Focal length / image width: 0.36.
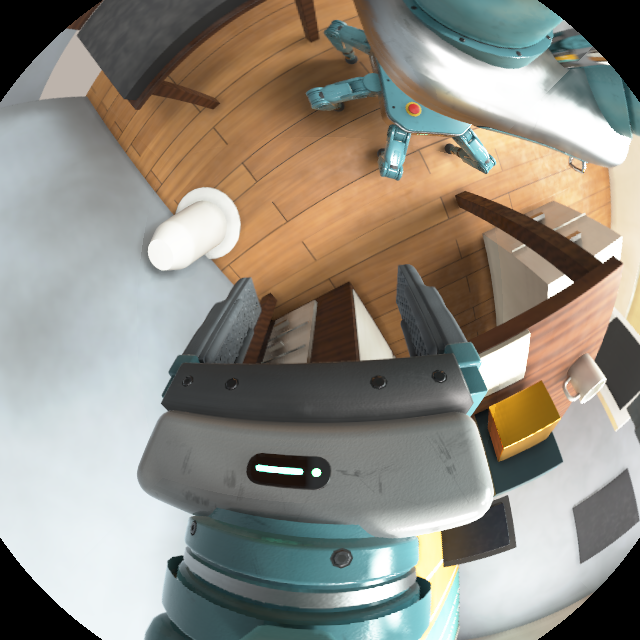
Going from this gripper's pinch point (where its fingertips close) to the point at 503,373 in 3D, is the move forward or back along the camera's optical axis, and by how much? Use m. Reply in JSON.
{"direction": "forward", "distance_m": 0.166}

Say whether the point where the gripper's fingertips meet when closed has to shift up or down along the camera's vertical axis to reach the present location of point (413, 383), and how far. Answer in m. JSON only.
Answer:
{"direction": "down", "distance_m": 0.038}

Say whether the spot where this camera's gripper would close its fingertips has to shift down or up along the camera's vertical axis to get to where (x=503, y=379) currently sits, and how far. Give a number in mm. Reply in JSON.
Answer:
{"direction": "down", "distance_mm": 131}

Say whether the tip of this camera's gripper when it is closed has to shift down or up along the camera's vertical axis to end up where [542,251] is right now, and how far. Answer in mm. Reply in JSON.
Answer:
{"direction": "up", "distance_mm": 154}

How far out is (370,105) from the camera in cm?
59.9

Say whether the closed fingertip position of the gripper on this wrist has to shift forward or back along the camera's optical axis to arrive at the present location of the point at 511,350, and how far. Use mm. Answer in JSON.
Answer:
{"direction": "forward", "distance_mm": 131}

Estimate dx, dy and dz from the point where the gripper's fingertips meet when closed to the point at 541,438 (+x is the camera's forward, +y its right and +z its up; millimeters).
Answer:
(107, 422, -248)

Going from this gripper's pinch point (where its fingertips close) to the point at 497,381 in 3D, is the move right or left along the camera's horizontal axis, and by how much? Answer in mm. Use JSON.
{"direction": "right", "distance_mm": 324}

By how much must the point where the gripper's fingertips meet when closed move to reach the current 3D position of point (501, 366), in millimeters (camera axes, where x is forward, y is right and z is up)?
(154, 305, -100)

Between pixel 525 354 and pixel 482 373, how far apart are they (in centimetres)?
9.1

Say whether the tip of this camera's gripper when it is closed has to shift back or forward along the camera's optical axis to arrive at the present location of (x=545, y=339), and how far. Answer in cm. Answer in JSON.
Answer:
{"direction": "forward", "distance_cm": 12.5}

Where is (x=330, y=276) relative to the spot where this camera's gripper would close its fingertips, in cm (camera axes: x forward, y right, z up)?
(93.3, 4.6, 18.4)

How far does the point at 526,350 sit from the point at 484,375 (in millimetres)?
89

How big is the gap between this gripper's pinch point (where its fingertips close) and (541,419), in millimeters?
419

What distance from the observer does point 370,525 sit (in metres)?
0.032

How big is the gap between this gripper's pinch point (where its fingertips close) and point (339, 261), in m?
0.919

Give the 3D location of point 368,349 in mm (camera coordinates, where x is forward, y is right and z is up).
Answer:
(858, 182, -111)

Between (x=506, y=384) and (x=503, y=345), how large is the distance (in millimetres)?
130

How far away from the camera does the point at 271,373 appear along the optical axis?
0.222 feet

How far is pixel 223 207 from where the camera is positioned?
872 millimetres
